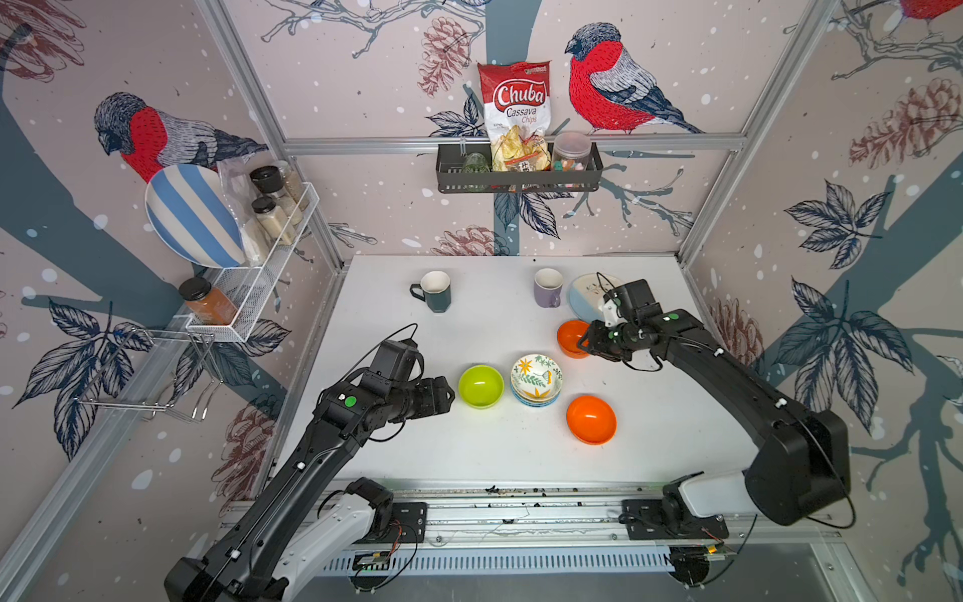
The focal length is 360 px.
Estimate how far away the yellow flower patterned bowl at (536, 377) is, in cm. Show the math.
True span ≈ 12.0 cm
Endpoints: (519, 359), (554, 395)
Span in pixels = √((554 − 519)² + (395 − 359)²) = 50 px
Distance from the camera = focal length × true span ÷ span in pixels = 360 × 12.0 ÷ 50 = 86.4 cm
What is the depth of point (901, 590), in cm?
62.3
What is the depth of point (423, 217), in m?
1.166
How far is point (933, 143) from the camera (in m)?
0.562
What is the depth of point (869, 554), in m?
0.677
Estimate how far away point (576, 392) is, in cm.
93.7
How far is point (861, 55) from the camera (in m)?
0.666
